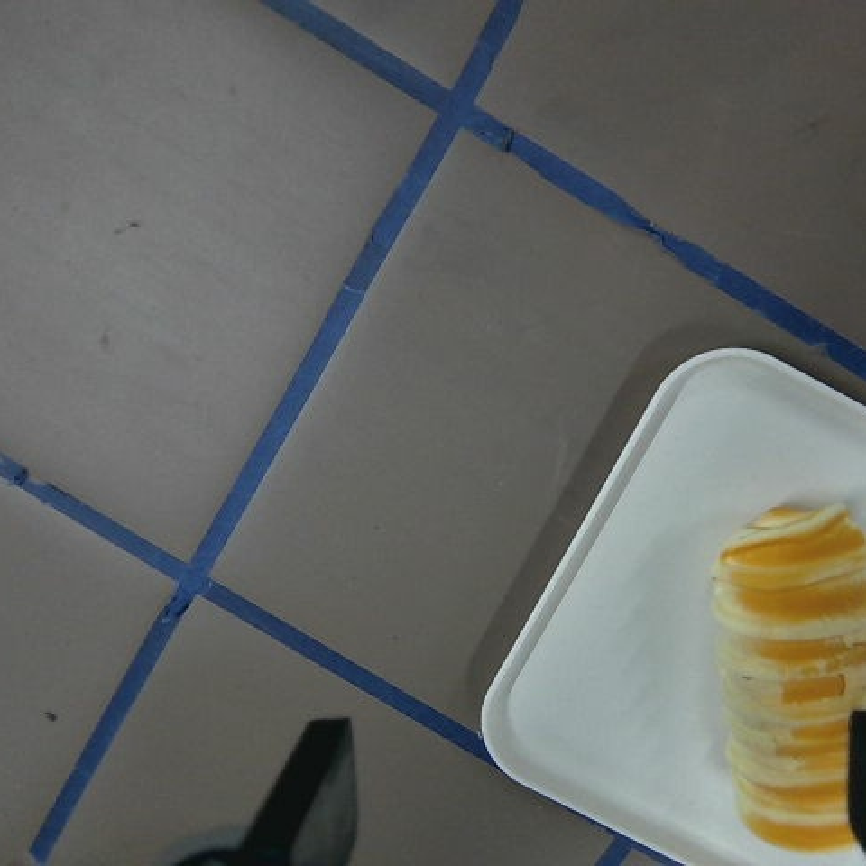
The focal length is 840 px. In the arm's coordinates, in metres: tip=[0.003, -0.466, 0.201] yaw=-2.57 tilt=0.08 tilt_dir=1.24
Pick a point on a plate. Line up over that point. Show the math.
Plate: pixel (605, 699)
Where the gripper would land: (592, 490)
Gap right in the image ~ 0.004 m
Gap up in the image ~ -0.097 m
Image right, in the arm's axes = (cos(yaw), sin(yaw)) = (cos(-2.57), sin(-2.57)) = (-0.841, -0.541)
Image up, in the arm's axes = (-sin(yaw), cos(yaw)) = (0.541, -0.841)
Move = gap right * image right + gap up * image up = 0.004 * (-0.841, -0.541) + (-0.097) * (0.541, -0.841) = (-0.056, 0.079) m
New position = tip + move = (0.003, -0.466) + (-0.056, 0.079) = (-0.053, -0.387) m
Distance to move = sqrt((-0.056)**2 + 0.079**2) = 0.097 m
Already lined up (within 0.02 m)? 0.097 >= 0.02, so no
